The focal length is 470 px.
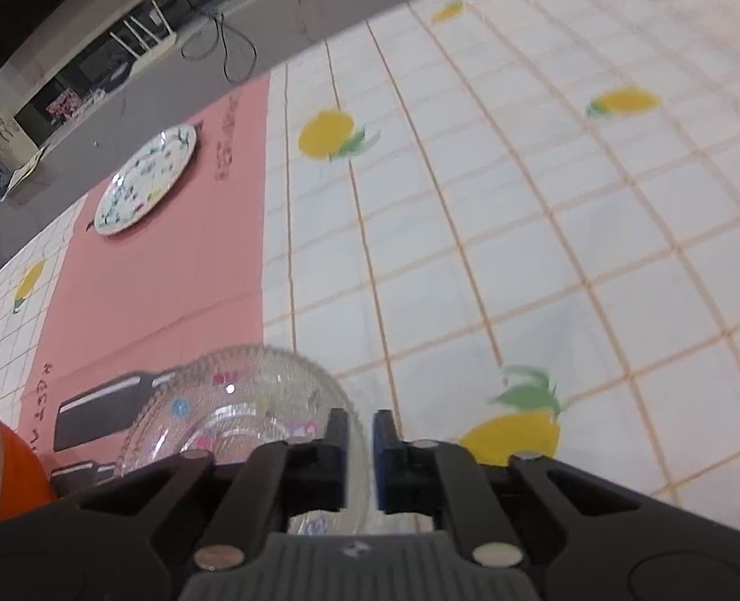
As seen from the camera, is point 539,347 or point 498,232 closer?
point 539,347

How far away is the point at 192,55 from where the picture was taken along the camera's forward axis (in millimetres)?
1198

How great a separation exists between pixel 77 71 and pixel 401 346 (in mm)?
1789

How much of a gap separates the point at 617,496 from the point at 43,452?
385 millimetres

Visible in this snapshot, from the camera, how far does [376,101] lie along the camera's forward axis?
0.336 m

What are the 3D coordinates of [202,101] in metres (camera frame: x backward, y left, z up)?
(-1.323, 0.520, 0.623)

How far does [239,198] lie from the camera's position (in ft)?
1.126

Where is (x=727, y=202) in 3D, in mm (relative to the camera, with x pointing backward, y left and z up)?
(-178, -172, 48)

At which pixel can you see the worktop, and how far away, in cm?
(589, 236), 20.3 cm

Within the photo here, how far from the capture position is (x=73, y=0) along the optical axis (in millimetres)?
1125

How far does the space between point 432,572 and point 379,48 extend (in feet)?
1.400

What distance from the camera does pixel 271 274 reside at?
0.919 feet

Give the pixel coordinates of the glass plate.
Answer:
(241,414)

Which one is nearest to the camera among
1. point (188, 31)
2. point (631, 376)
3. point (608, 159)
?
point (631, 376)

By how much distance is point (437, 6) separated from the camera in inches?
15.61

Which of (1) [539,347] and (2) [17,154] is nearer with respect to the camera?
(1) [539,347]

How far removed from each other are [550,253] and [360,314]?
9.7cm

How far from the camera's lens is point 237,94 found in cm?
46.6

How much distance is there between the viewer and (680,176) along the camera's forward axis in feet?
0.644
